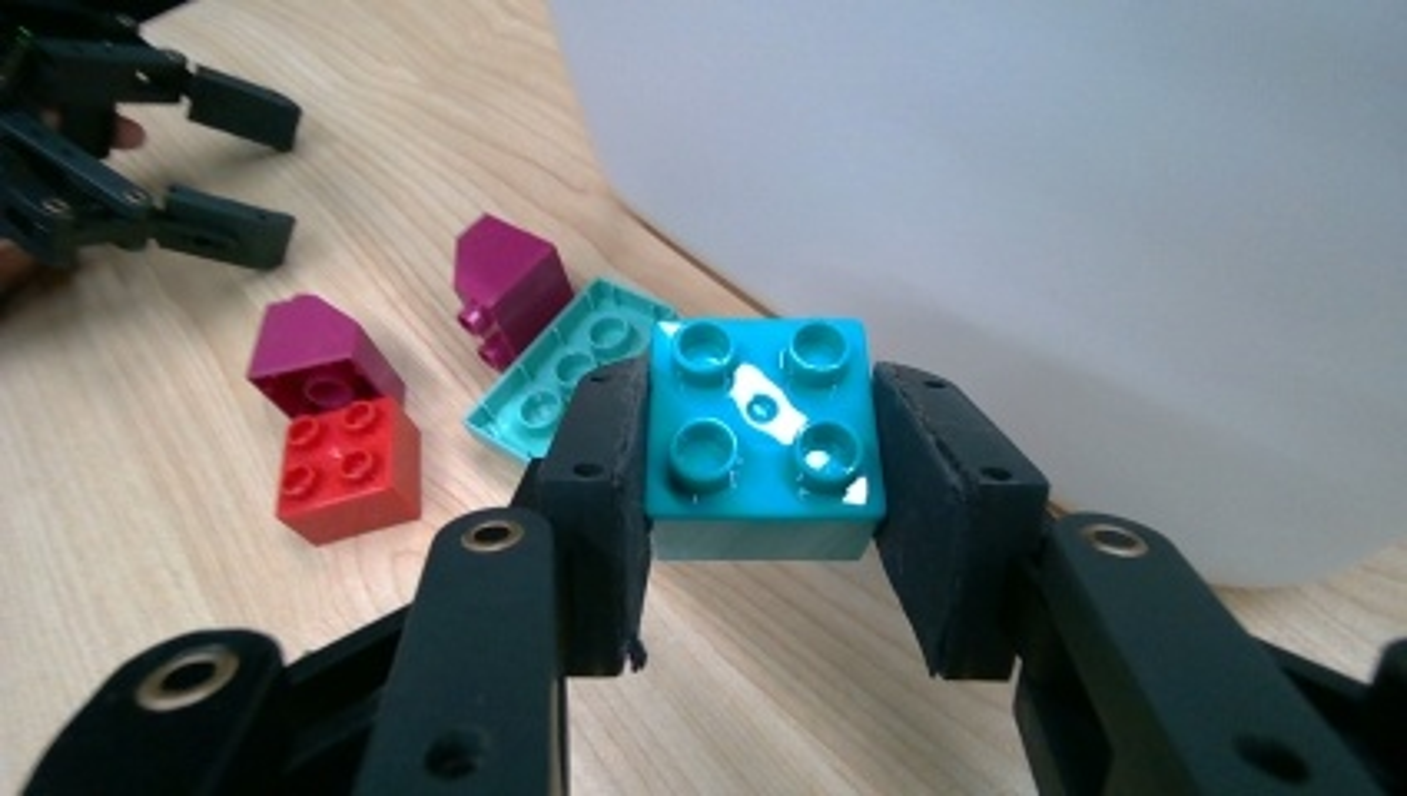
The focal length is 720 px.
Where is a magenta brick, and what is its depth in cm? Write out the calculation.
Position in the image: (320, 369)
Opposite edges: (251, 363), (372, 344)
Size in pixels = sqrt((372 - 251)**2 + (363 - 344)**2) = 122 px
True size ~ 3.3 cm
Distance = focal length * true size / size in pixels = 720 * 3.3 / 122 = 19.5 cm
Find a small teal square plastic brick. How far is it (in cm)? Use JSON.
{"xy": [764, 479], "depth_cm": 9.9}
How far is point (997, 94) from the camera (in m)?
0.11
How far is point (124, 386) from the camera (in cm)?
25.0
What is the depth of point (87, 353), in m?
0.26
